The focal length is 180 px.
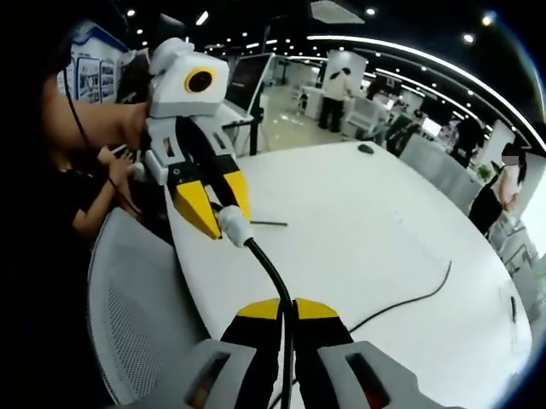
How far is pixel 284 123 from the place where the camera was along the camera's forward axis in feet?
11.171

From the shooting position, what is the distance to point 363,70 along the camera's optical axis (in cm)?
397.4

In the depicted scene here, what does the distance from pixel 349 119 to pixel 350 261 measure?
116.03 inches

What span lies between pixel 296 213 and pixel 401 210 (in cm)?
39.2

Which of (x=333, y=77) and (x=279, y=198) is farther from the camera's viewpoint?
(x=333, y=77)

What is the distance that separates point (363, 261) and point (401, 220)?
25.6 cm

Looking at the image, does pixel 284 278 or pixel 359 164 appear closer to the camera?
pixel 284 278

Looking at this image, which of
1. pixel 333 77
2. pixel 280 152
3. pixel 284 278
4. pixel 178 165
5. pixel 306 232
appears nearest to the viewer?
pixel 178 165

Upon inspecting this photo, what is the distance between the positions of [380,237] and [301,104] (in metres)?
4.437

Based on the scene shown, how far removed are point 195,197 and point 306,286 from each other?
27.2 cm

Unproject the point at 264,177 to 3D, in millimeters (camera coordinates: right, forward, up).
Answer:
(-49, 558, 107)

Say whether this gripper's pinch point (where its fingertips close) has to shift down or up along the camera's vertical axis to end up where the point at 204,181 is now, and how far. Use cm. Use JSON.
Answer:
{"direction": "up", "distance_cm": 9.1}

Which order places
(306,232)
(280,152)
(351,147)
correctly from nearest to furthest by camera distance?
1. (306,232)
2. (280,152)
3. (351,147)

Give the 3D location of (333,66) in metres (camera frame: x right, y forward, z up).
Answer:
(1.676, 4.182, 4.650)

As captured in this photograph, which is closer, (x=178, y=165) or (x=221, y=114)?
(x=178, y=165)

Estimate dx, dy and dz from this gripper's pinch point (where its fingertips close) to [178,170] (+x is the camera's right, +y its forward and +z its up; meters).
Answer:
(-0.086, 0.002, 0.095)

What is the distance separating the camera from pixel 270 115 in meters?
3.687

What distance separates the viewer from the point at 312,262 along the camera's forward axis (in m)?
0.361

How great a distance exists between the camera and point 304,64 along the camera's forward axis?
424.6 centimetres

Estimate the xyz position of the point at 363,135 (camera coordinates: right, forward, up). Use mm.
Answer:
(1427, 2702, 1316)

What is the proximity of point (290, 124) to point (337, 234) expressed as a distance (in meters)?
3.457

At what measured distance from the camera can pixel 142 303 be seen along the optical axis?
0.182 m

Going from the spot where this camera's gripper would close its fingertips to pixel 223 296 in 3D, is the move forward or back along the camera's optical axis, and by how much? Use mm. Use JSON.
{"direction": "forward", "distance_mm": 161}

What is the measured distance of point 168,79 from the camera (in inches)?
4.04

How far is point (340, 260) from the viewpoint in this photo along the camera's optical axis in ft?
1.219

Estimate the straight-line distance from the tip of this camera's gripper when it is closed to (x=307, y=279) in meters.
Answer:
0.223

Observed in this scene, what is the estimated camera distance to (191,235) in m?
0.368
